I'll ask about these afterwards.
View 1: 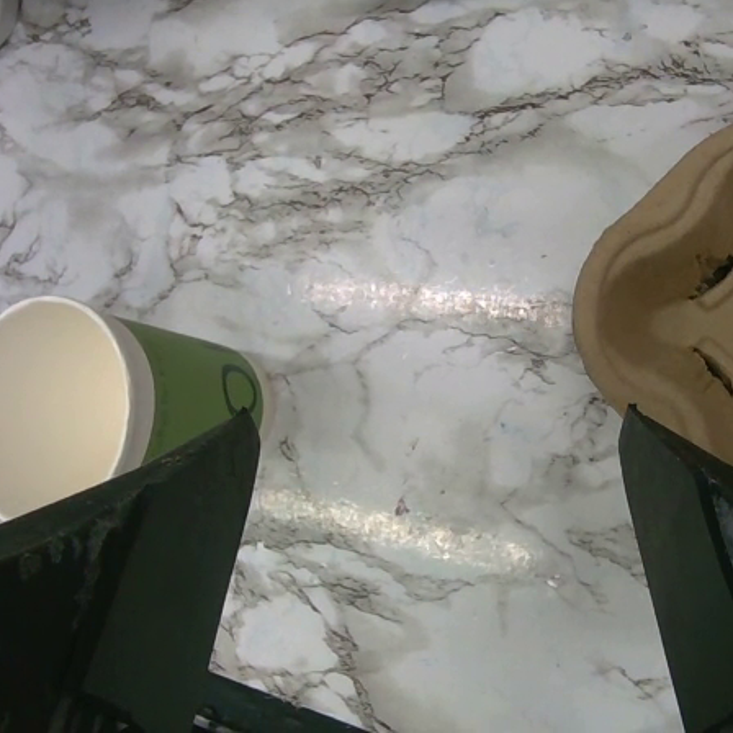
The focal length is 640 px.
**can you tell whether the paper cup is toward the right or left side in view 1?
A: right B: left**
B

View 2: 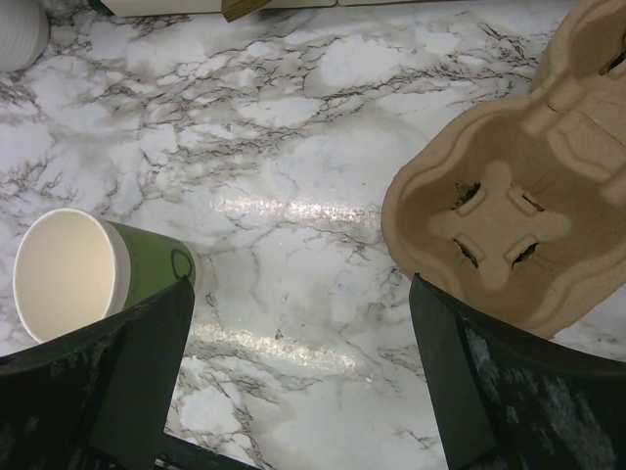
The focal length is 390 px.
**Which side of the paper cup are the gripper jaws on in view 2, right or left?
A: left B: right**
B

